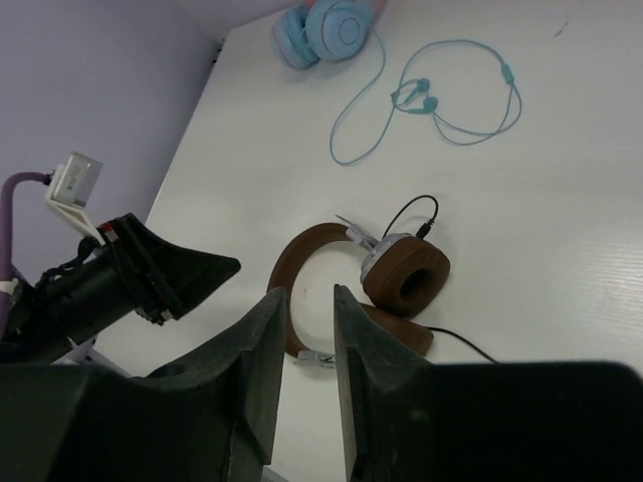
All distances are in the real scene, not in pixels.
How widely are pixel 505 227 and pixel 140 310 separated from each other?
328 mm

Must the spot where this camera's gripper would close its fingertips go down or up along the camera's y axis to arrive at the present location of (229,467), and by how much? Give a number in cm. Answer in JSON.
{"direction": "down", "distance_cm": 1.8}

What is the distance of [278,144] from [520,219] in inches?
14.57

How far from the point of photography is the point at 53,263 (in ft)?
2.284

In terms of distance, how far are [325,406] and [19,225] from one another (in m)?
0.602

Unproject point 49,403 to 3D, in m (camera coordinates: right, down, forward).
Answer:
(-0.022, 0.013, 0.032)

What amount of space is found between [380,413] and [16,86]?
82.2 centimetres

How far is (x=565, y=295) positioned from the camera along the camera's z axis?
12.26 inches

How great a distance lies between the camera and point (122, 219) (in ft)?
1.049

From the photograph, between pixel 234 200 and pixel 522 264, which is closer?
pixel 522 264

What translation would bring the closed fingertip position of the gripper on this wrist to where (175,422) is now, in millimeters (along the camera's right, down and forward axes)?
(-12, 2, -103)

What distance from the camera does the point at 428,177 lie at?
1.397 ft

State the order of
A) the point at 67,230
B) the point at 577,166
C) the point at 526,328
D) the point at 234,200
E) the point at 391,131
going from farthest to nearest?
the point at 67,230, the point at 234,200, the point at 391,131, the point at 577,166, the point at 526,328

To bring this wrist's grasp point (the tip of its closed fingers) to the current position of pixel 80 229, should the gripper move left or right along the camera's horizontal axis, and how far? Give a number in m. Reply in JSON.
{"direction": "left", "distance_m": 0.187}

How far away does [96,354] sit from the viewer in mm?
679

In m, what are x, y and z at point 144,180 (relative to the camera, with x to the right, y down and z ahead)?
(-0.365, -0.129, 0.805)

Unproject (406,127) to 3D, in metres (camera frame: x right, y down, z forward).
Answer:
(0.098, -0.138, 0.468)

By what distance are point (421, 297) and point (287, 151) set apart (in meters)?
0.322

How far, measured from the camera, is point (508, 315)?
330mm

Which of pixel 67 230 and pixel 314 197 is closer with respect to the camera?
pixel 314 197

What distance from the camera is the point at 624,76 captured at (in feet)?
1.137

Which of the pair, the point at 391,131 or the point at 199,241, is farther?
the point at 199,241

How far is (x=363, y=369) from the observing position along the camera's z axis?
2.90 inches

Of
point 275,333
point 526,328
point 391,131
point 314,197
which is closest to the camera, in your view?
point 275,333

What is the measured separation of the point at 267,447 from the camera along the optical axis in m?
0.091

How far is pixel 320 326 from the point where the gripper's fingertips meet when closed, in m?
0.294

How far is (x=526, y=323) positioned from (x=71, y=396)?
0.346 m
